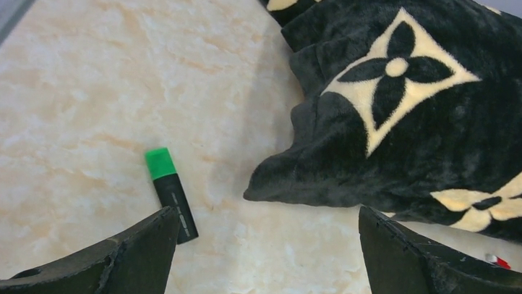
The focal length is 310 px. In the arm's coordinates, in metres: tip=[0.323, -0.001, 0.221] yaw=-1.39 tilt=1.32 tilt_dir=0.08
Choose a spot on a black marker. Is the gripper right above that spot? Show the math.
Black marker: at (171, 194)
Spot straight below the gripper: (193, 269)
Gap right in the picture ≈ -0.033 m
Gap up in the picture ≈ 0.072 m
Picture right, in the arm's axes = (cos(yaw), sin(yaw)) = (cos(-1.39), sin(-1.39)) = (0.180, -0.984)
Picture up, in the arm's axes = (-sin(yaw), cos(yaw)) = (0.984, 0.180)
Move = gap right × picture right + gap up × picture up = -0.033 × (0.180, -0.984) + 0.072 × (0.984, 0.180) = (0.065, 0.045) m
New position = tip + move = (0.323, -0.001) + (0.065, 0.045) = (0.388, 0.044) m
Distance to move = √(0.065² + 0.045²) = 0.079 m
Lined up (within 0.02 m)? 0.079 ≥ 0.02, so no
